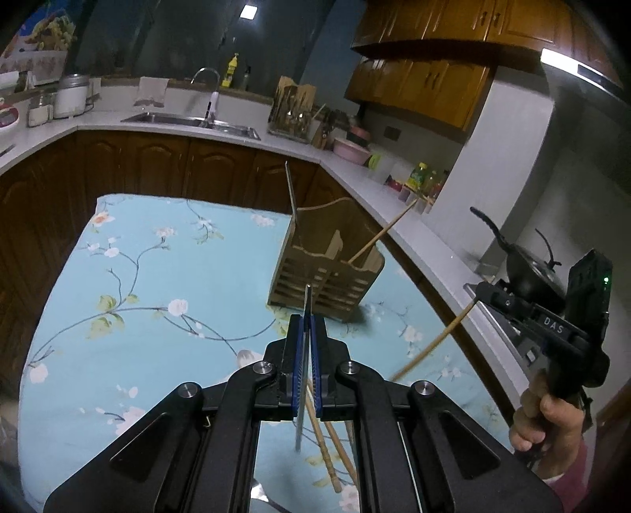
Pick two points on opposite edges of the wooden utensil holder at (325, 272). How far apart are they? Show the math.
Real span ≈ 15.0 cm
Opposite edges: (282, 244), (382, 268)
Span in pixels = √((382 - 282)² + (268 - 244)²) = 103 px
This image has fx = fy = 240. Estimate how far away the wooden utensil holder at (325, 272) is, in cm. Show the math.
Depth = focal length × real span / span in pixels = 240 × 15.0 / 103 = 35.0 cm
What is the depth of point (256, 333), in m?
0.331
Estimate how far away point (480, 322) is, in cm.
47.0
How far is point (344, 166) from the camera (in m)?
1.378
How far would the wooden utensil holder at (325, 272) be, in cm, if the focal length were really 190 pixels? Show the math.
Depth = focal length × real span / span in pixels = 190 × 15.0 / 103 = 27.7 cm
